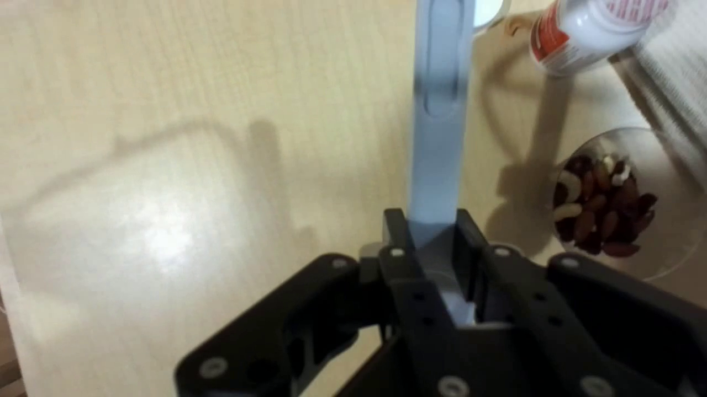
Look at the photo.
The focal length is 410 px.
Operator: Depth of the surface at (x=568, y=115) from the viewer?
Robot: It's roughly 29.5 centimeters from the lens.
Operator: Length of the straight line joining the grey measuring spoon @ (x=439, y=126) and the surface at (x=22, y=42)?
Robot: ~34.6 centimeters
Operator: How far back from the surface at (x=352, y=260) is the grey measuring spoon @ (x=439, y=126) along the optical axis?
Robot: About 2.5 centimeters.
Operator: Depth estimate for the surface at (x=22, y=42), please.
Robot: 31.4 centimeters or so.
Operator: What distance is the surface at (x=84, y=124) from the camera at?
Robot: 31.4 centimeters.
Operator: Give me the depth of the surface at (x=80, y=240).
Robot: Roughly 31.9 centimeters.
